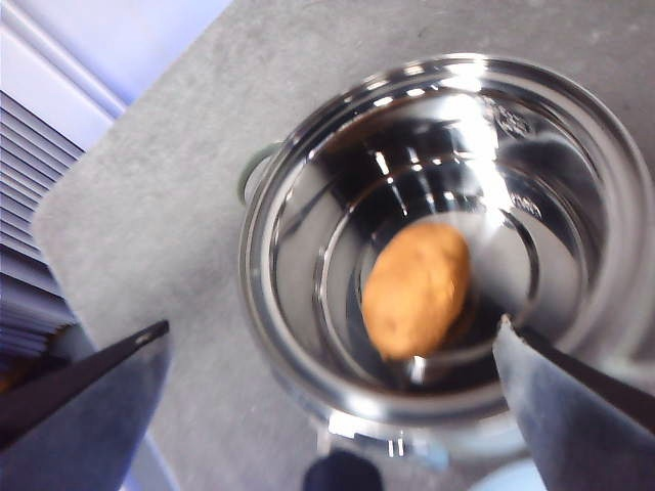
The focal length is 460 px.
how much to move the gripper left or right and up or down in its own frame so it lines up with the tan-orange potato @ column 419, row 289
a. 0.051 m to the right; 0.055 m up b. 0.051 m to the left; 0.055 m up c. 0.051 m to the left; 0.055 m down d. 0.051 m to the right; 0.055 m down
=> d.
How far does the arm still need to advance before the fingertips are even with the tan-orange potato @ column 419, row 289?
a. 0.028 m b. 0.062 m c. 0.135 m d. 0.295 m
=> c.
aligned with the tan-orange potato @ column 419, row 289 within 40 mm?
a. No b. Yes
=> a.
